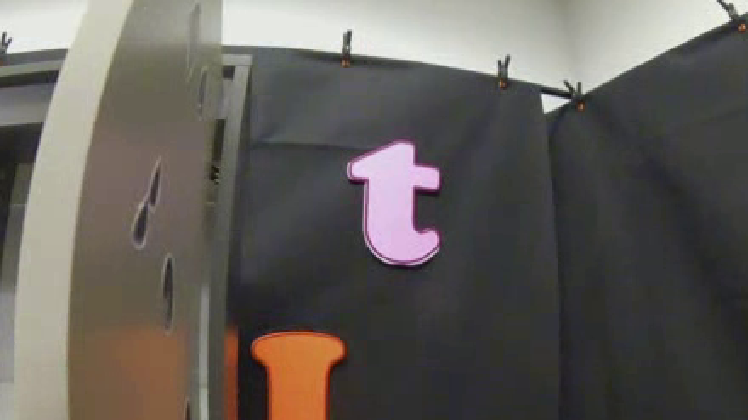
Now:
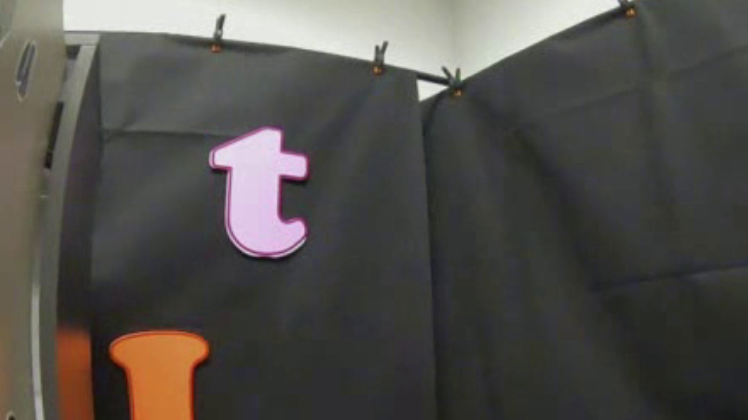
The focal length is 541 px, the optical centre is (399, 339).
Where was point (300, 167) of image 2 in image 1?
[432, 179]
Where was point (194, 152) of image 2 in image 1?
[332, 163]
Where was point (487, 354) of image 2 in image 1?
[611, 364]
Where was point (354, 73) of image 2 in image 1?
[480, 88]
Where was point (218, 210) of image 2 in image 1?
[357, 219]
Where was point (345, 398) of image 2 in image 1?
[474, 402]
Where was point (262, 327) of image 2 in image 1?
[397, 331]
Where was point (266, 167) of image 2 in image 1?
[400, 179]
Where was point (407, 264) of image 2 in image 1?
[537, 274]
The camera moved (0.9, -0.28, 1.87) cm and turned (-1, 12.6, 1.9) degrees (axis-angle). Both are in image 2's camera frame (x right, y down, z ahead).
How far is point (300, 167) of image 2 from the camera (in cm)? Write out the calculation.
In image 1: (432, 179)
Lens distortion: too large to triangulate
Depth by eye ~ 43.2 cm
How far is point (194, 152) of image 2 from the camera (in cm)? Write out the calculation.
In image 1: (332, 163)
Lens distortion: too large to triangulate
Depth by eye ~ 38.4 cm
